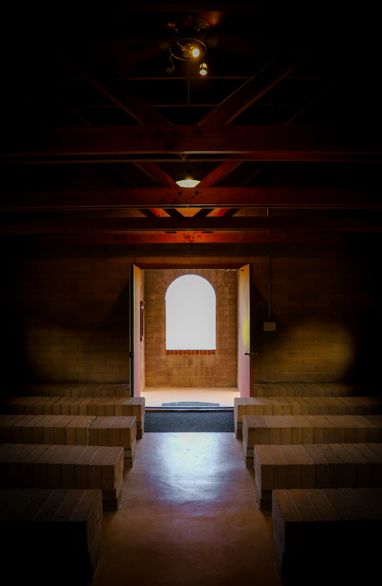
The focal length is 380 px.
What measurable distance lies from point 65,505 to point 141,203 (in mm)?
2608

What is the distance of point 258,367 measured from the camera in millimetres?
6082

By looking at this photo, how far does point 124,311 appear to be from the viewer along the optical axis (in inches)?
241

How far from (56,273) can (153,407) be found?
117 inches

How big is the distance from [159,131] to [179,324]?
6757 mm

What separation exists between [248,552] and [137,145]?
316 cm

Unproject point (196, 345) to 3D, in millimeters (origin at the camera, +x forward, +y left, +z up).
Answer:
(8984, -141, -1247)

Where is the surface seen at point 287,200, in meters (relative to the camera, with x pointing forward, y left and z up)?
(3.68, -0.95, 0.90)

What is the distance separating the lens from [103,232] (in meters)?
5.15

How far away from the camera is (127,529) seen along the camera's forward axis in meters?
3.25

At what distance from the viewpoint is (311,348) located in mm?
6090

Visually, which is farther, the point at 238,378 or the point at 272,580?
the point at 238,378

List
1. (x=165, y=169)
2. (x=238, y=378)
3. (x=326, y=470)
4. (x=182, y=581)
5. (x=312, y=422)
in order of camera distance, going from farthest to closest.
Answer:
(x=238, y=378) > (x=165, y=169) > (x=312, y=422) > (x=326, y=470) > (x=182, y=581)

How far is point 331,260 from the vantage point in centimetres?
611

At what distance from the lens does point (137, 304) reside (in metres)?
6.18

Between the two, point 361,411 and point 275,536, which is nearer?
point 275,536

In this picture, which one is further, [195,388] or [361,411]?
[195,388]

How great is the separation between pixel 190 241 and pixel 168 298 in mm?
3593

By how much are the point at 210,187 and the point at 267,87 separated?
126cm

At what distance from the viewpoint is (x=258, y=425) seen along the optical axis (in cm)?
439

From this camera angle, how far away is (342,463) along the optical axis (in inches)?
134

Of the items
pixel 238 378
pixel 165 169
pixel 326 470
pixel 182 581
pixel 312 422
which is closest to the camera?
pixel 182 581

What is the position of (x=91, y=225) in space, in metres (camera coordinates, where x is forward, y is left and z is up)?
(4.70, 1.24, 0.84)
